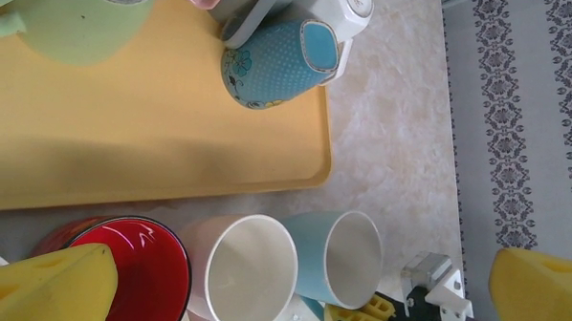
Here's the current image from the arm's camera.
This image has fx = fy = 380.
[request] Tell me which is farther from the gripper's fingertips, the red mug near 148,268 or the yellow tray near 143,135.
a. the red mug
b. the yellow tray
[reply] b
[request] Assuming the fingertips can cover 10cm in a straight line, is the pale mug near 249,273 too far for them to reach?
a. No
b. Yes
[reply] b
